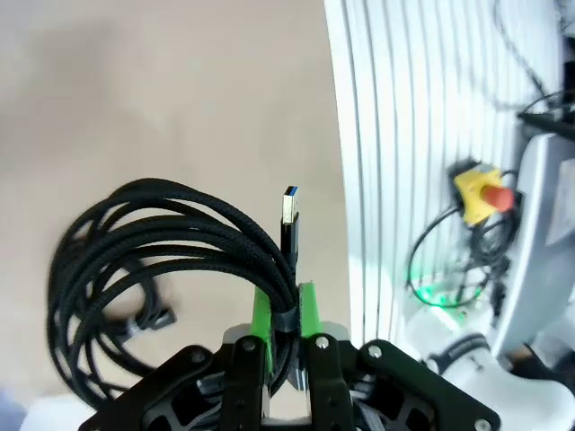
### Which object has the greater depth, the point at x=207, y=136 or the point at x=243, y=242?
point at x=207, y=136

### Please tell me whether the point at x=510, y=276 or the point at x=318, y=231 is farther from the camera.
point at x=510, y=276

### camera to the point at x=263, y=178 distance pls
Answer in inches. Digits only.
11.3

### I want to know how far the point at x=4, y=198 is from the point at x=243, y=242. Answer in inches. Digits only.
11.5

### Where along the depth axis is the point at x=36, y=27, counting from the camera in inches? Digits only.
7.1

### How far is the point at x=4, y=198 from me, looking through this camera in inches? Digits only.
9.4

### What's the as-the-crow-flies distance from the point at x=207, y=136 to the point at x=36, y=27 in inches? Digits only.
7.6

